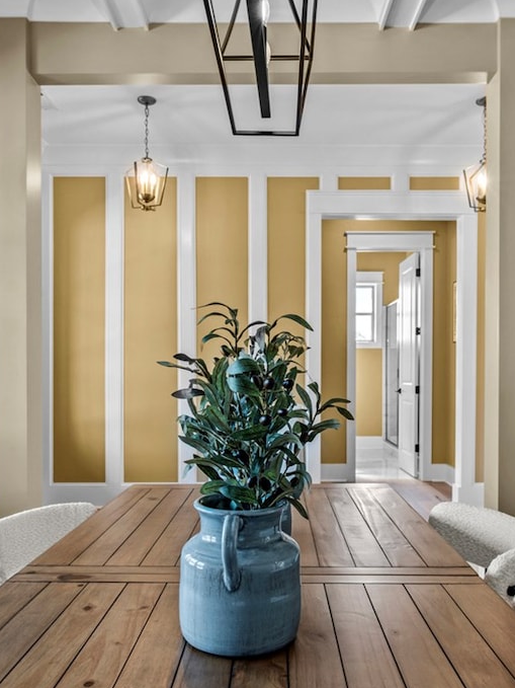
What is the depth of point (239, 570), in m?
0.854
